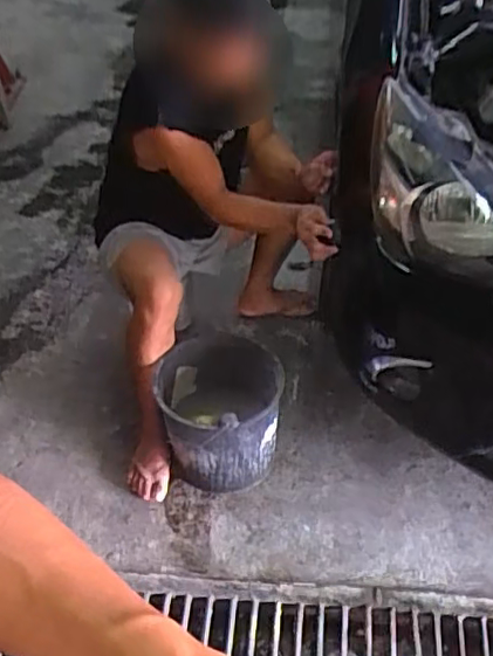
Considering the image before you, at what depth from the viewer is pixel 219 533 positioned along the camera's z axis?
1601 millimetres

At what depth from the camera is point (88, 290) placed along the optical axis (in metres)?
2.449

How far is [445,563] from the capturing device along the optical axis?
154.7 cm

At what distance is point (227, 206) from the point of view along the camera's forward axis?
180.8 centimetres

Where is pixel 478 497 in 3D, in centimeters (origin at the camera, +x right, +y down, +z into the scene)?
(59.3, 44.1, 168.7)

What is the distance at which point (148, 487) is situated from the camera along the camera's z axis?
169.8 centimetres

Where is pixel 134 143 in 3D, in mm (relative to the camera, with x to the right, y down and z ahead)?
(-297, -454, 1907)

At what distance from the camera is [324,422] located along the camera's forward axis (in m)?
1.897

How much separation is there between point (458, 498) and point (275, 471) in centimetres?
47.6

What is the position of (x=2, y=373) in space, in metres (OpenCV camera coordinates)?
(-0.782, 0.160, 2.159)

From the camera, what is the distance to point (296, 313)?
2193 mm

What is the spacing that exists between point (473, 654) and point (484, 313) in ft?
2.539

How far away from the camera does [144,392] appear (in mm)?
1718

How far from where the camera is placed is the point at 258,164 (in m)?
2.050

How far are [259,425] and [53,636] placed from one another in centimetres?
128.7
